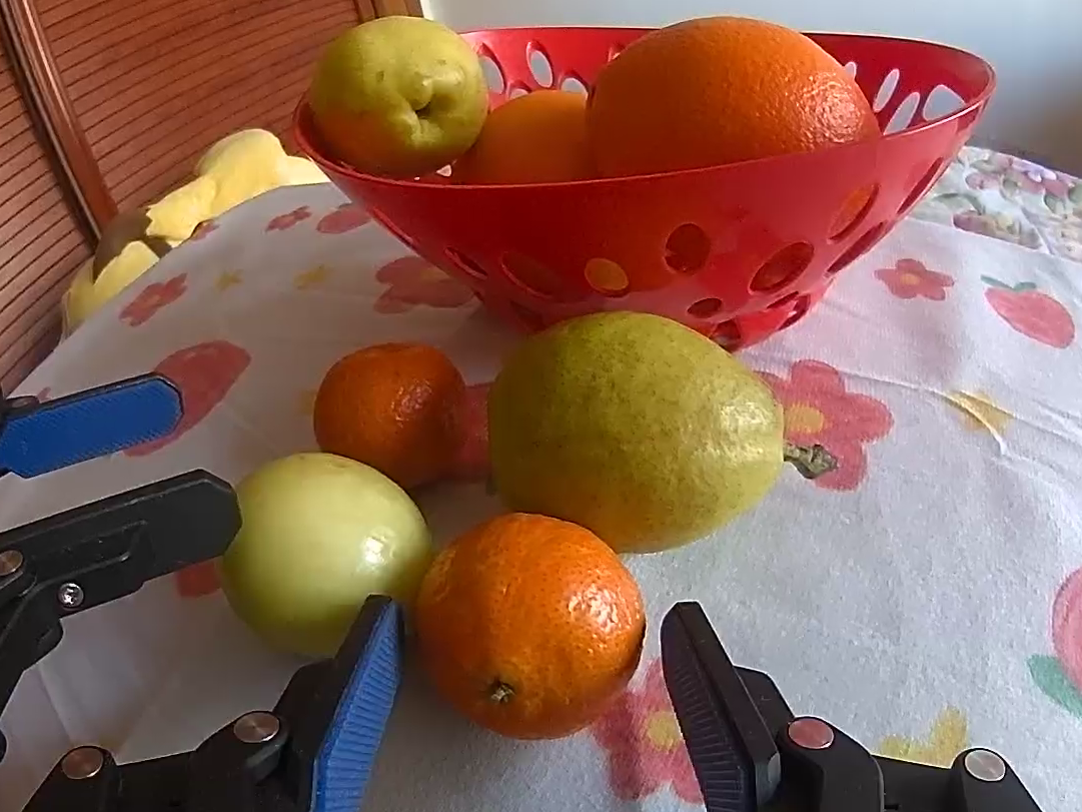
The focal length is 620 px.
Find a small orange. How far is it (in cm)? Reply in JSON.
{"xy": [527, 612], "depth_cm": 10.3}
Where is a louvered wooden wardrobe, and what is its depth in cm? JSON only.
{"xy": [127, 11], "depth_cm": 57.0}
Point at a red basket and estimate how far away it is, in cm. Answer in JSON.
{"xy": [734, 250], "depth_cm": 13.1}
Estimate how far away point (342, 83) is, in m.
0.160
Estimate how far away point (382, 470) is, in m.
0.162
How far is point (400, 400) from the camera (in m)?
0.161
